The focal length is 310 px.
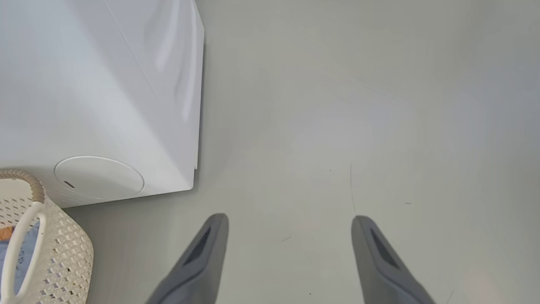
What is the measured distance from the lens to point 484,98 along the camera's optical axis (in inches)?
19.79

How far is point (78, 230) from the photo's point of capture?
1.332 feet

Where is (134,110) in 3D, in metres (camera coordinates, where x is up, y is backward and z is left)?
(0.043, -0.331, 0.141)

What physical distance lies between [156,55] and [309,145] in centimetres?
25.3

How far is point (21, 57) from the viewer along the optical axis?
10.63 inches

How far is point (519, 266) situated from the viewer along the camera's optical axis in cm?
34.6

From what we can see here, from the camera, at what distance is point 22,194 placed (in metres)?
0.398

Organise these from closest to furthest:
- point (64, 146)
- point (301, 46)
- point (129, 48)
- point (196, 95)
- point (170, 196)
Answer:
point (129, 48), point (64, 146), point (170, 196), point (196, 95), point (301, 46)

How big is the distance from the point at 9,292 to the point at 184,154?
0.788 feet

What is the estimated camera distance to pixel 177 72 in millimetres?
463

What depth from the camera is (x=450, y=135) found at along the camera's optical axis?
0.470m

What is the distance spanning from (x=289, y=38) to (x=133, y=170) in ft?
1.401

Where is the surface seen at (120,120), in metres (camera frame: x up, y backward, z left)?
(0.033, -0.340, 0.160)

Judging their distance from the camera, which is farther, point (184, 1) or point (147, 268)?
point (184, 1)

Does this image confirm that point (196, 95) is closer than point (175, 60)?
No

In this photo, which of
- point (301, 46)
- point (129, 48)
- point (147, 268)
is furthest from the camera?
point (301, 46)

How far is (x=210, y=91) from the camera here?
606mm

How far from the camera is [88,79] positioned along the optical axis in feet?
0.962

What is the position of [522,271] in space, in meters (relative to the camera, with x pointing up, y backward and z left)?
(-0.140, -0.342, -0.297)

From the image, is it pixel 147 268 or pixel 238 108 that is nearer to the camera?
pixel 147 268

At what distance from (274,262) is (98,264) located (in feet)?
0.829

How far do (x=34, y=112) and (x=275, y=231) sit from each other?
0.305m

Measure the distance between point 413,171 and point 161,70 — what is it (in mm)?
371
